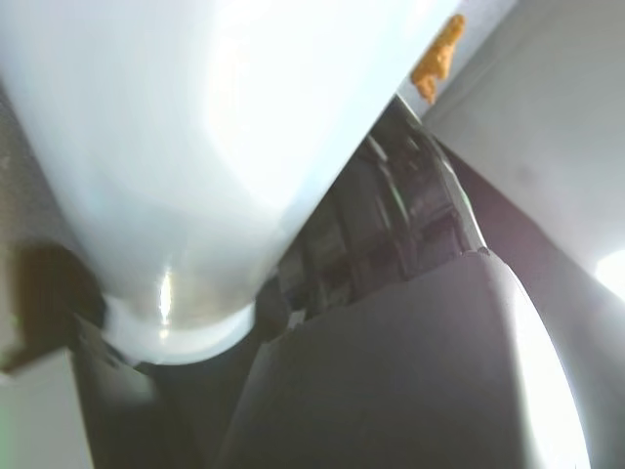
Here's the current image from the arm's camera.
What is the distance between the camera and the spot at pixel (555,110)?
It's roughly 38.4 cm from the lens.
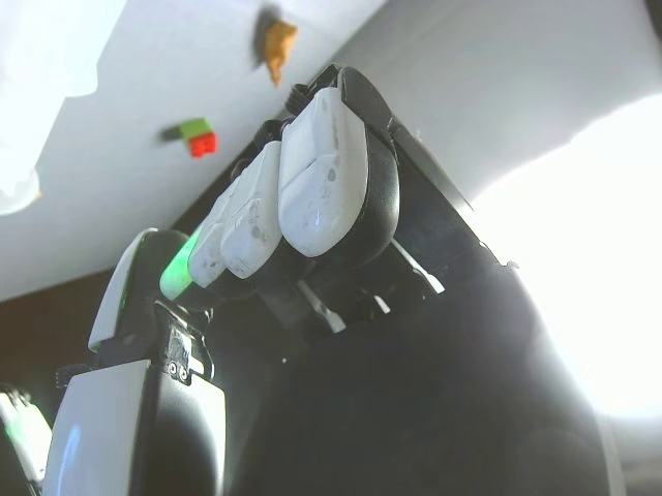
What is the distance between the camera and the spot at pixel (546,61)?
It's roughly 47.9 cm from the lens.
